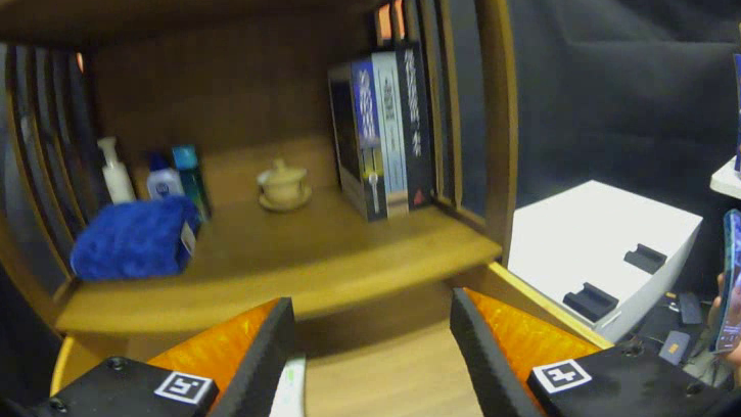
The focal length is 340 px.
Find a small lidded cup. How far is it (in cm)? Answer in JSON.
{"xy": [283, 185], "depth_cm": 54.3}
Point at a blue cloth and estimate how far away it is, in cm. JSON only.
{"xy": [135, 239], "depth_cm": 35.0}
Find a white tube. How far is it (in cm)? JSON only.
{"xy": [289, 398], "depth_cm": 26.7}
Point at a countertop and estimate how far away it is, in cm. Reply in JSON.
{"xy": [319, 265], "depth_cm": 37.8}
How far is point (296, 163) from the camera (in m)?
0.640
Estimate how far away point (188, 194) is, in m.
0.517
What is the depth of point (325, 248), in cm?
41.8
